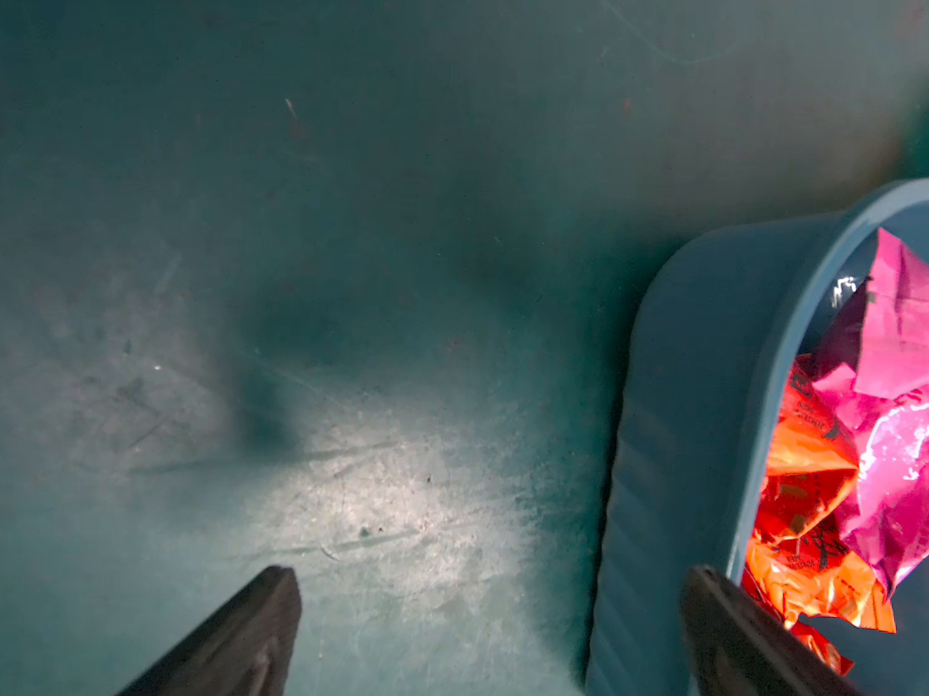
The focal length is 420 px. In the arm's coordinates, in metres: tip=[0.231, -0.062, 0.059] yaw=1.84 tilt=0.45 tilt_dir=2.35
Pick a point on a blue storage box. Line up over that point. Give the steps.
Blue storage box: pixel (675, 418)
Going straight down, the gripper lands at: (435, 485)
Error right in the picture ≈ 0.063 m
Error up in the picture ≈ 0.027 m
Picture right, in the arm's axes = (cos(yaw), sin(yaw)) = (cos(1.84), sin(1.84)) = (-0.266, 0.964)
Picture up, in the arm's axes = (-sin(yaw), cos(yaw)) = (-0.964, -0.266)
Move = error right × picture right + error up × picture up = 0.063 × (-0.266, 0.964) + 0.027 × (-0.964, -0.266) = (-0.043, 0.054) m
Goal = tip + move = (0.231, -0.062) + (-0.043, 0.054) = (0.188, -0.008) m
Length of the move = √((-0.043)² + 0.054²) = 0.069 m
Lined up already (within 0.02 m)? 0.069 ≥ 0.02, so no
